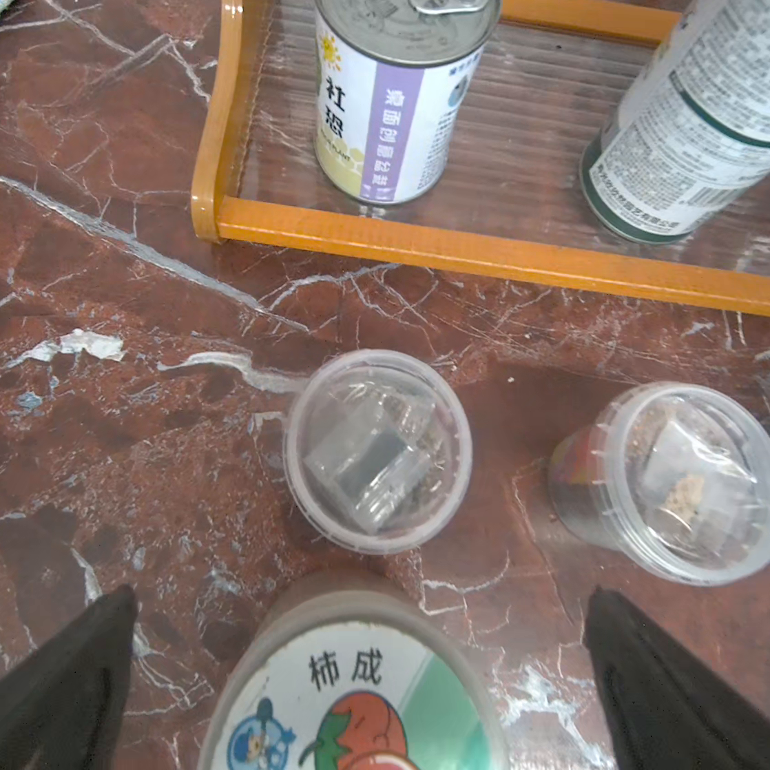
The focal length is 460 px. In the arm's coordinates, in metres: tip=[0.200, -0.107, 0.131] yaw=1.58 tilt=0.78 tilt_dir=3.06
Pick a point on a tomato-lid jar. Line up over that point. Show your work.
Tomato-lid jar: pixel (357, 695)
Going straight down, the gripper lands at: (332, 557)
Gap right in the image ~ 0.004 m
Gap up in the image ~ -0.026 m
Image right, in the arm's axes = (cos(yaw), sin(yaw)) = (cos(1.58), sin(1.58)) = (-0.009, 1.000)
Image up, in the arm's axes = (-sin(yaw), cos(yaw)) = (-1.000, -0.009)
Move = gap right * image right + gap up * image up = 0.004 * (-0.009, 1.000) + (-0.026) * (-1.000, -0.009) = (0.026, 0.004) m
Target = tip + move = (0.200, -0.107) + (0.026, 0.004) = (0.226, -0.103) m
Distance to move = sqrt(0.026**2 + 0.004**2) = 0.026 m
Lined up already (within 0.02 m)? 0.026 >= 0.02, so no
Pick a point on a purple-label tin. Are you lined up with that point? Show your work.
Purple-label tin: pixel (396, 80)
Going straight down, the gripper lands at: (332, 557)
Gap right in the image ~ 0.018 m
Gap up in the image ~ 0.167 m
Image right, in the arm's axes = (cos(yaw), sin(yaw)) = (cos(1.58), sin(1.58)) = (-0.009, 1.000)
Image up, in the arm's axes = (-sin(yaw), cos(yaw)) = (-1.000, -0.009)
Move = gap right * image right + gap up * image up = 0.018 * (-0.009, 1.000) + 0.167 * (-1.000, -0.009) = (-0.167, 0.016) m
Target = tip + move = (0.200, -0.107) + (-0.167, 0.016) = (0.033, -0.091) m
Distance to move = sqrt((-0.167)**2 + 0.016**2) = 0.168 m
Lined up (within 0.02 m)? 0.168 >= 0.02, so no
